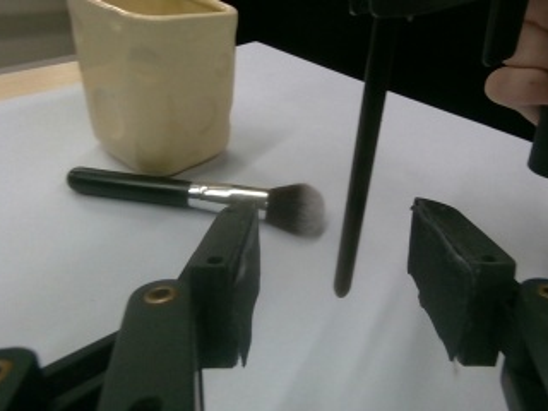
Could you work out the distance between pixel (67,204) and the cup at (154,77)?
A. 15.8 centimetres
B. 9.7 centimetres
B. 9.7 centimetres
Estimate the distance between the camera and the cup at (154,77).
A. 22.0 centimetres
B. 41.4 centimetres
A. 22.0 centimetres
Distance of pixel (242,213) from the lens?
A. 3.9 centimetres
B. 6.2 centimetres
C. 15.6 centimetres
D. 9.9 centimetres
D. 9.9 centimetres
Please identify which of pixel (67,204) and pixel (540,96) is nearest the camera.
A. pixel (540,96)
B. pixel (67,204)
A. pixel (540,96)
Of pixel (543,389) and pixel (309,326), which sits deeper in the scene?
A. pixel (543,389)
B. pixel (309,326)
B. pixel (309,326)
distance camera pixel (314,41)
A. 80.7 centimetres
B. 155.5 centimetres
A. 80.7 centimetres
